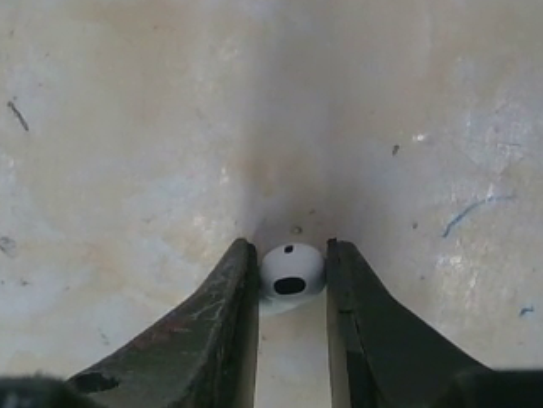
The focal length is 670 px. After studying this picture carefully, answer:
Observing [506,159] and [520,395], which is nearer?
[520,395]

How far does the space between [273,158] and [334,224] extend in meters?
0.020

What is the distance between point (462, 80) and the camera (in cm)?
13.8

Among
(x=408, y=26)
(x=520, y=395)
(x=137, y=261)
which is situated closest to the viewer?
(x=520, y=395)

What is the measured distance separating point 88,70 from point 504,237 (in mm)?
99

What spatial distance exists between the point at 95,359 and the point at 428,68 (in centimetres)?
10.4

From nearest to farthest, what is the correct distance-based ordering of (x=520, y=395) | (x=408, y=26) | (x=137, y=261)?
(x=520, y=395) → (x=408, y=26) → (x=137, y=261)

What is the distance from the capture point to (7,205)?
156 mm

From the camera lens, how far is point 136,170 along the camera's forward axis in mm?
150

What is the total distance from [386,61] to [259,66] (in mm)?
27

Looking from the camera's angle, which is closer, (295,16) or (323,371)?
(295,16)

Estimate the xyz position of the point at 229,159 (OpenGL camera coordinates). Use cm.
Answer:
(-0.9, 1.0, -14.8)

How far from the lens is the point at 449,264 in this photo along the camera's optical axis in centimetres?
15.0

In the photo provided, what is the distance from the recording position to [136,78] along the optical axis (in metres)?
0.144

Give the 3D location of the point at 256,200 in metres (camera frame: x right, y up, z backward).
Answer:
(-0.003, 0.001, -0.150)

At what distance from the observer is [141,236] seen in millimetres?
155

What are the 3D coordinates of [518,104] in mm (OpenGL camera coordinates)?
(53, 21, -138)

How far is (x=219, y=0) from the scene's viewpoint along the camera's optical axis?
13.8cm

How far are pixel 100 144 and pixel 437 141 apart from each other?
7.4 centimetres

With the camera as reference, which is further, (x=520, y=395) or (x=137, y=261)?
(x=137, y=261)

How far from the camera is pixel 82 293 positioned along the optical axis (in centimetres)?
16.1

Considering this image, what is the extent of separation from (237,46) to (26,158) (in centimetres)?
5.4

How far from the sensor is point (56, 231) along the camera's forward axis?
0.514 feet
